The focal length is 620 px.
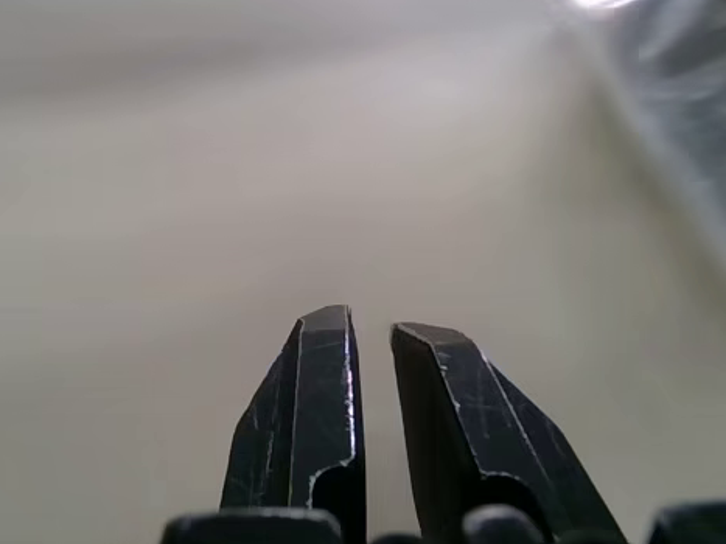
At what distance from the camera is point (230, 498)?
0.201 ft

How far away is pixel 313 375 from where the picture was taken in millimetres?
75

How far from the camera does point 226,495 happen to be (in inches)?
2.42

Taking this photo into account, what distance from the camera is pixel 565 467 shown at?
66 millimetres

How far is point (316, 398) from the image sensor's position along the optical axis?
2.79 inches

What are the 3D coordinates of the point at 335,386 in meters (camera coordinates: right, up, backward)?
(-0.003, -0.014, -0.072)

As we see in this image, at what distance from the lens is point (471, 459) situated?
65 mm

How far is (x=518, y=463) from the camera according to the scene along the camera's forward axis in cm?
6.5

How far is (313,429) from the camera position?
66 mm

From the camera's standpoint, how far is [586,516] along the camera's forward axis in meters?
0.063
